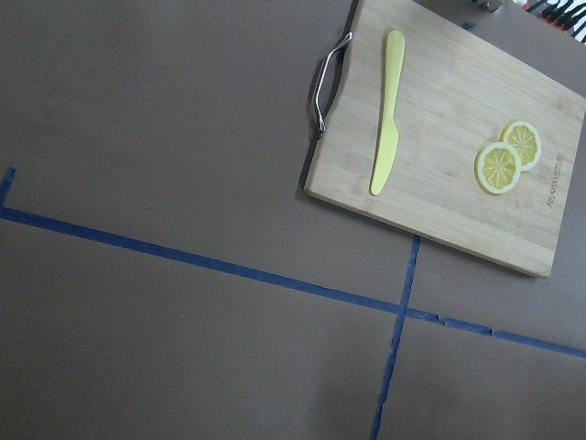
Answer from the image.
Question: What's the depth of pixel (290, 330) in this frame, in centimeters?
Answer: Relative to the camera, pixel (290, 330) sits at a depth of 42.8 cm.

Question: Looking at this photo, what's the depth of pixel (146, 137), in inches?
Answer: From where the picture was taken, pixel (146, 137) is about 15.3 in away.

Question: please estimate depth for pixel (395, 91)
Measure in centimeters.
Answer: In camera coordinates, pixel (395, 91) has a depth of 45.0 cm.

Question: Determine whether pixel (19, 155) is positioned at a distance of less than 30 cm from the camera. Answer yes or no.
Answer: No.

